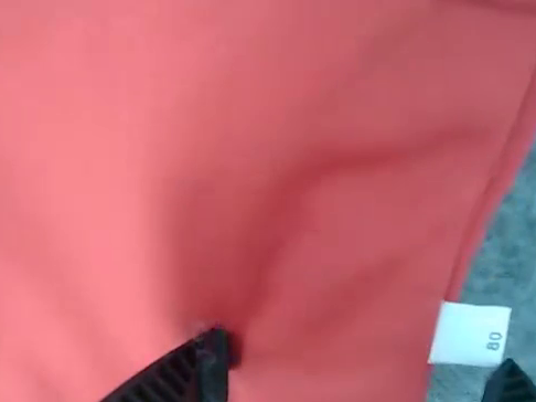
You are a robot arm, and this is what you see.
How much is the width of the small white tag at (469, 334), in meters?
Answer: Close to 0.020 m.
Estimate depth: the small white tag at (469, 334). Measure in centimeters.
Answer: The camera is 13.2 cm from the small white tag at (469, 334).
